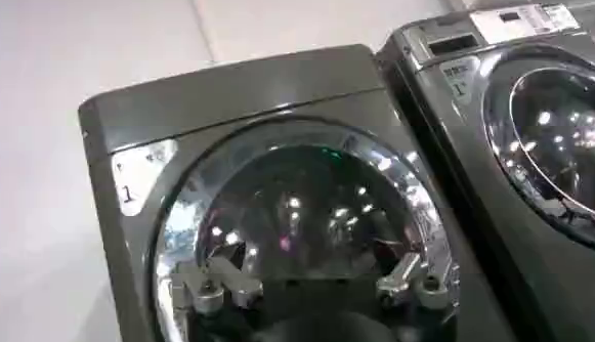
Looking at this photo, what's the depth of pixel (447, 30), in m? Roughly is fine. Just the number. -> 0.96
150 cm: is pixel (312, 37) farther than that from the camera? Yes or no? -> Yes.
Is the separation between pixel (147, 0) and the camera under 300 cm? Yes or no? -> Yes.
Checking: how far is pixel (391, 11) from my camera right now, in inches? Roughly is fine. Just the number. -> 81
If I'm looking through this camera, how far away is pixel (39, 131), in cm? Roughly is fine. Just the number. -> 147
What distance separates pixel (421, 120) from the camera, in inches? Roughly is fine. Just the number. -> 35
